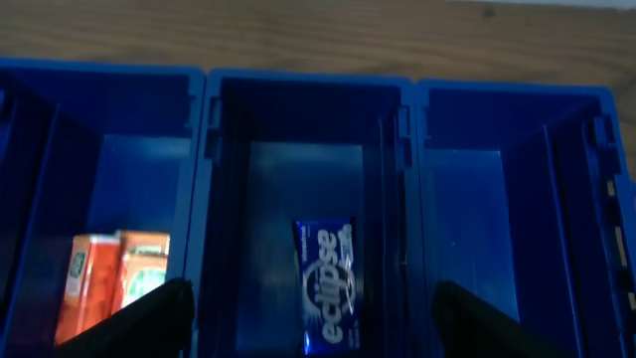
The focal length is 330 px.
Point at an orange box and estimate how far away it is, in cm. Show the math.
Position in the image: (95, 254)
Endpoints: (65, 286), (112, 295)
Apparent size = sqrt((112 - 65)^2 + (295 - 286)^2) = 48 px
Real size: about 2.6 cm
Distance = focal length * real size / apparent size = 330 * 2.6 / 48 = 17.9 cm
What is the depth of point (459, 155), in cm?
23.7
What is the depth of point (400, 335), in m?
0.144
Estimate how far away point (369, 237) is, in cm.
20.2
